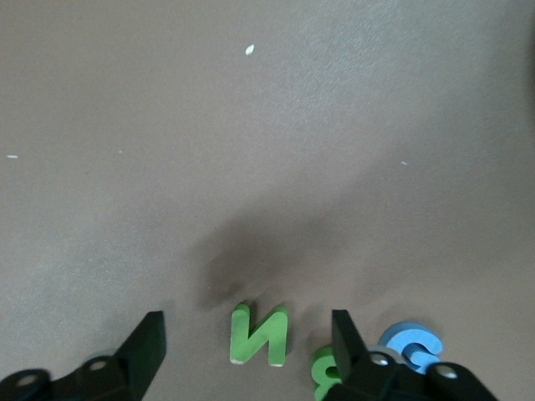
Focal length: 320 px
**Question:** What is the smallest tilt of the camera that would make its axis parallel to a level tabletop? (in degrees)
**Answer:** 84°

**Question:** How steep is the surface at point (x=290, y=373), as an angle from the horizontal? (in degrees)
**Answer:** 0°

